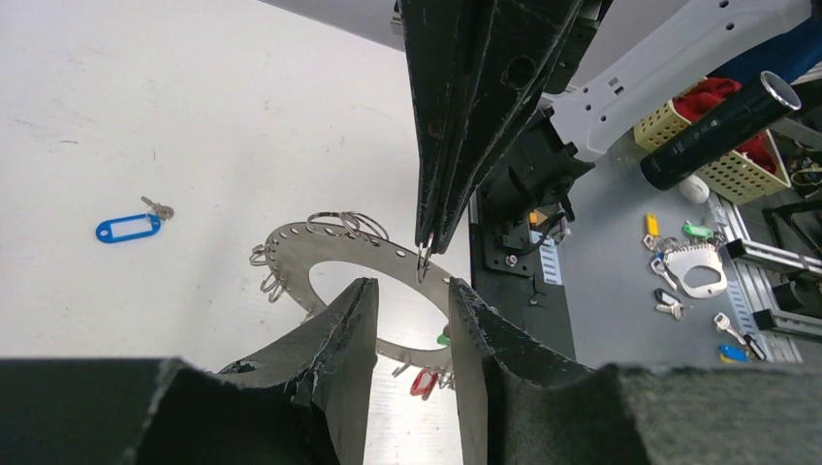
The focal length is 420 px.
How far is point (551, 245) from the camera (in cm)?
55.9
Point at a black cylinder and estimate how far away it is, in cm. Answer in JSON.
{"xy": [763, 102], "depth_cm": 57.2}
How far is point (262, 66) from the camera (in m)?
0.51
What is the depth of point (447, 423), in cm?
39.8
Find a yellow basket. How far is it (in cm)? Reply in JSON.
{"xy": [735, 176], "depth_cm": 75.3}
